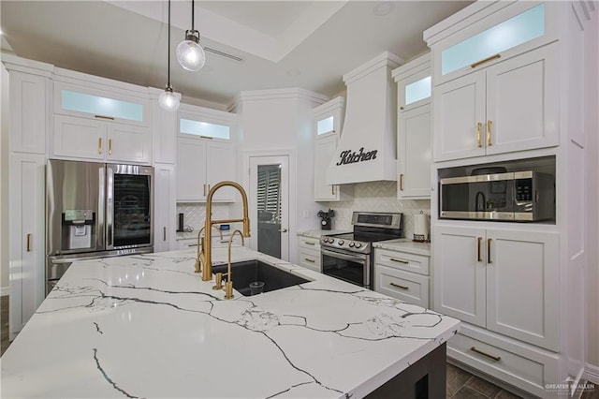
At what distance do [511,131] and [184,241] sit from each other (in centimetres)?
354

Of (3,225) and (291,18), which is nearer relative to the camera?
(291,18)

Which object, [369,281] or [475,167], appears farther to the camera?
[369,281]

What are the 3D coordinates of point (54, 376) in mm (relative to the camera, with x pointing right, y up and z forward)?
(-567, -409, 617)

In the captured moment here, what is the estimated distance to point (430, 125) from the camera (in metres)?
2.28

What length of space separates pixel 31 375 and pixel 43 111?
10.1ft

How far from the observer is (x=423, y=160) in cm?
260

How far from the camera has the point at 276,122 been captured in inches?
152

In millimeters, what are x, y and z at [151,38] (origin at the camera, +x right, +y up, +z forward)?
(-1499, 1622, 2689)

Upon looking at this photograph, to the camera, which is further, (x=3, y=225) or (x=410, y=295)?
(x=3, y=225)

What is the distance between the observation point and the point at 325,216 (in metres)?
3.99

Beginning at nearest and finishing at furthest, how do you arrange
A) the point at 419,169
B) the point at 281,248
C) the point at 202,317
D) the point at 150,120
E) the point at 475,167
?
the point at 202,317
the point at 475,167
the point at 419,169
the point at 150,120
the point at 281,248

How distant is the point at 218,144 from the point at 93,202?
1785 millimetres

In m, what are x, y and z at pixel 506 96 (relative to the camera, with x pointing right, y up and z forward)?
(1.39, 0.70, 1.79)

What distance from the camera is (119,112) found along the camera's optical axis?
10.1ft

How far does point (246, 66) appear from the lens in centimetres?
324

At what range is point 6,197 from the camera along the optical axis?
11.6 ft

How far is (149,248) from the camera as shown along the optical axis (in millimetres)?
3039

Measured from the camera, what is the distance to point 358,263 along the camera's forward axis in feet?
9.05

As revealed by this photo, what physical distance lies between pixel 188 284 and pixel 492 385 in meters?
2.19

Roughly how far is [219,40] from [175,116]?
1.20m

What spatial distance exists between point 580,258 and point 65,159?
452 cm

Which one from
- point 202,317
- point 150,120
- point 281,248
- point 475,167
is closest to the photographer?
point 202,317
